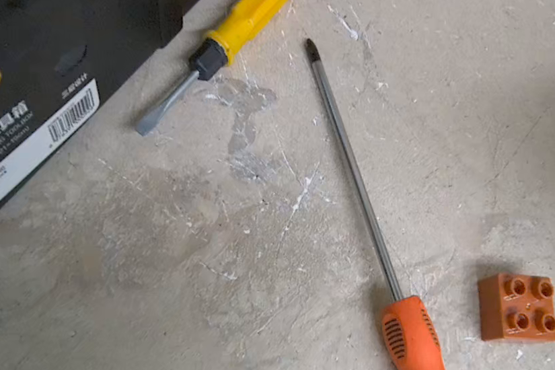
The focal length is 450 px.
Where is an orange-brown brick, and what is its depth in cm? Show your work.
Position in the image: (516, 298)
Edges: (479, 307), (553, 307)
Size in pixels = 553 - 479 = 74 px
Physical size ≈ 3.7 cm
Distance from the camera = focal length × physical size / size in pixels = 450 × 3.7 / 74 = 22.5 cm
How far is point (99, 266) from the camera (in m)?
0.205
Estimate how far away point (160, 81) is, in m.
0.235
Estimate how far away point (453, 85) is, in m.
0.283
